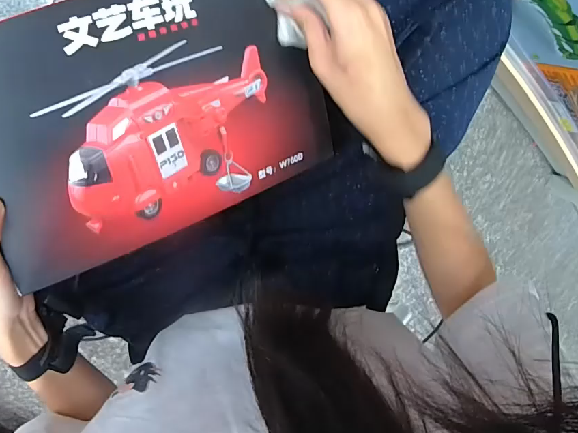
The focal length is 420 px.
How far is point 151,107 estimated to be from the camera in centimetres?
26.0

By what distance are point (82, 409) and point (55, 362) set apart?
0.07m

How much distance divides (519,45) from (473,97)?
0.18 meters

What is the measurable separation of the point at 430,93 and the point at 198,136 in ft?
0.71

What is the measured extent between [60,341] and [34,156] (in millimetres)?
156

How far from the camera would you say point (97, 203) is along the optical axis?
26.1 centimetres

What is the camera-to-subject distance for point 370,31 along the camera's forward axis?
9.76 inches

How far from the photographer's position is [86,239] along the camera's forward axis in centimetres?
26.5

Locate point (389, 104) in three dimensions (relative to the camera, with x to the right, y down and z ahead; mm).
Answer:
(70, -72, 271)

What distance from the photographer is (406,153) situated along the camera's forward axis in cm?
28.4

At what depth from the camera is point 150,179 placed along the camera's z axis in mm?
278

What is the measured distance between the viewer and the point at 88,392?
32.8 centimetres

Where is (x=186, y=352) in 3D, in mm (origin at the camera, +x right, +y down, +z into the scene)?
(-76, 109, 313)

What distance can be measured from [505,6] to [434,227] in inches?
8.45

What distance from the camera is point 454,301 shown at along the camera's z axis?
0.37 meters

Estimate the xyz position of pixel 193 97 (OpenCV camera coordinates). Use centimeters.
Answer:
(-6.5, -8.3, 27.6)

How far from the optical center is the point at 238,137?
307mm
